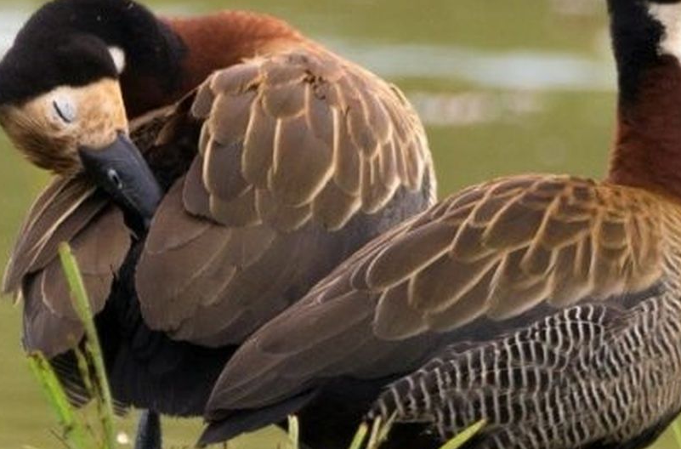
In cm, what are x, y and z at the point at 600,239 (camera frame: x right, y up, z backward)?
(51, -3, -1130)

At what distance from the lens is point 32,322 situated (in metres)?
11.9

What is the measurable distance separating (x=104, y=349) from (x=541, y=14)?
16.8 meters

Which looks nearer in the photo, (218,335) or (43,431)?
(218,335)

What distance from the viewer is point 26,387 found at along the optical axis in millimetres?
16321

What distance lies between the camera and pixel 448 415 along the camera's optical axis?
10680mm

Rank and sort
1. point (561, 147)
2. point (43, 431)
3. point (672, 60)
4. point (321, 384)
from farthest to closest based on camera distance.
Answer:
point (561, 147) → point (43, 431) → point (672, 60) → point (321, 384)

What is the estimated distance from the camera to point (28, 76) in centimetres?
1235

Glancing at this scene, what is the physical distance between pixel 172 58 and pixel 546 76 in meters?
12.0

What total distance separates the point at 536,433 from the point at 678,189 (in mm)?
1412

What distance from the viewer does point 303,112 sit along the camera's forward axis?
41.5 ft

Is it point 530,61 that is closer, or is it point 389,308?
point 389,308

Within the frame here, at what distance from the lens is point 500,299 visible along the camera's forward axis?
10.9m

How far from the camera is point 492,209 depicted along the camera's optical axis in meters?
11.4

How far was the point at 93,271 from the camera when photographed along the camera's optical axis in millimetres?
11825

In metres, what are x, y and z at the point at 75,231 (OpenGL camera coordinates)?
(-0.56, -0.02, -12.19)

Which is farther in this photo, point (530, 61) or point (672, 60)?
point (530, 61)

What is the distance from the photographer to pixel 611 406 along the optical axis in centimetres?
1097

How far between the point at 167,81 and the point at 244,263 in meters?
2.13

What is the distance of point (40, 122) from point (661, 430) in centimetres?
172

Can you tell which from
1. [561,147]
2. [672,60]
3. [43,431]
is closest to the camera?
[672,60]

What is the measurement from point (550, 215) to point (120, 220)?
1.17 metres

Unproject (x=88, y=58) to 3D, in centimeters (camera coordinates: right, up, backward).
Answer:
(-54, 36, -1245)
